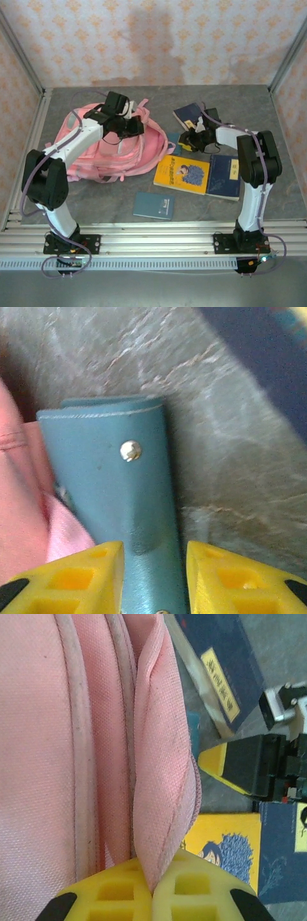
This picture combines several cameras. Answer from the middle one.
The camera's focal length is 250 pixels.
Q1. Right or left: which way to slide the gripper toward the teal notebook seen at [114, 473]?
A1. Left.

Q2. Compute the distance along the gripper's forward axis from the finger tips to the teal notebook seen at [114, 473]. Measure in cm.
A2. Roughly 0.8 centimetres.

